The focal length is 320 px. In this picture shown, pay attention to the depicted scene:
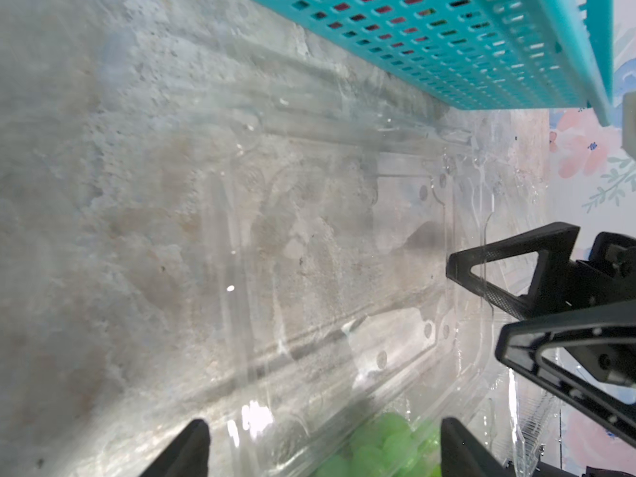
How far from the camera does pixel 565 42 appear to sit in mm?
113

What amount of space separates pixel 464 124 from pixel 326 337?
23.7 cm

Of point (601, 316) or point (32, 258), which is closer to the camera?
point (32, 258)

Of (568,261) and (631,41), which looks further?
(631,41)

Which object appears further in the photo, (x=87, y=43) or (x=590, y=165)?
(x=590, y=165)

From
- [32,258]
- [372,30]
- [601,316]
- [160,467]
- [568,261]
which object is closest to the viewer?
[160,467]

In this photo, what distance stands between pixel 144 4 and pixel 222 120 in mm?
41

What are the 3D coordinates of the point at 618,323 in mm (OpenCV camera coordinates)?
(107, 28, 111)

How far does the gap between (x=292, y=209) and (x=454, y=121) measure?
8.01 inches

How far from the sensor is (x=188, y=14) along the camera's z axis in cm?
12.5

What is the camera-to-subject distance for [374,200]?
0.672 feet

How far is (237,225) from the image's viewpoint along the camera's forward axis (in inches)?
5.42

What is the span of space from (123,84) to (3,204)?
48mm

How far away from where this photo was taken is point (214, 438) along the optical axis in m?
0.129

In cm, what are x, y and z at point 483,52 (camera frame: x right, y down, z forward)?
(8.1, -8.5, 15.8)

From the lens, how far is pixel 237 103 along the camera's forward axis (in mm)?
138

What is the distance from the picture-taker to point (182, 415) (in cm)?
12.1

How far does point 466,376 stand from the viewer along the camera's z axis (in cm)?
30.2

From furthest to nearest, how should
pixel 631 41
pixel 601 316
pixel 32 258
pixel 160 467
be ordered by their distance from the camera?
pixel 631 41
pixel 601 316
pixel 32 258
pixel 160 467

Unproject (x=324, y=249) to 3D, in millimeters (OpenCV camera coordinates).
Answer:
(3, 6, 172)

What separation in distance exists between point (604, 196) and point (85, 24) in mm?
737

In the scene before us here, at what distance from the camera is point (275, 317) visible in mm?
150

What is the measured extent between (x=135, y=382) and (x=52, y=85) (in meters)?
0.090
